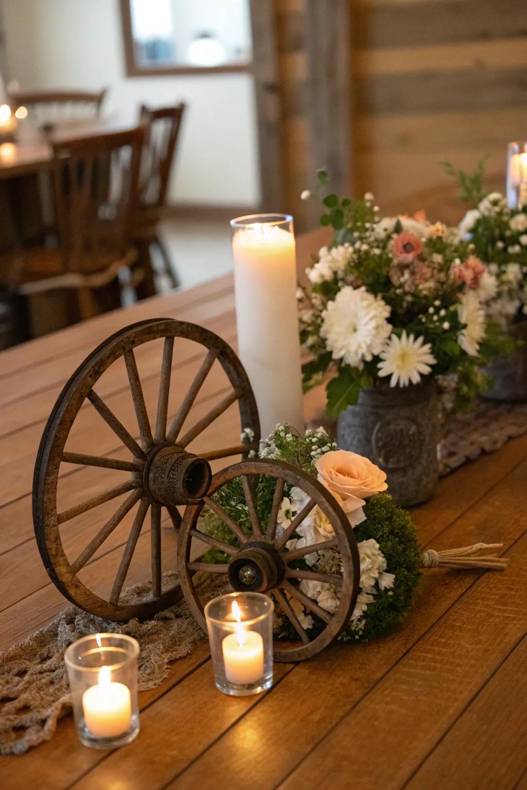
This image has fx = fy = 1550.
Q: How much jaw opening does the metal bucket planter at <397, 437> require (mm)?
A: Maybe 104 mm.
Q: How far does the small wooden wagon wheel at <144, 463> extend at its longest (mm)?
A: I'd put the small wooden wagon wheel at <144, 463> at 219 mm.
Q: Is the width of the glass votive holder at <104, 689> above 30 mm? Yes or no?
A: Yes
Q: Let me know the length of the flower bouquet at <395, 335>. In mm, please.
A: Around 260 mm long.
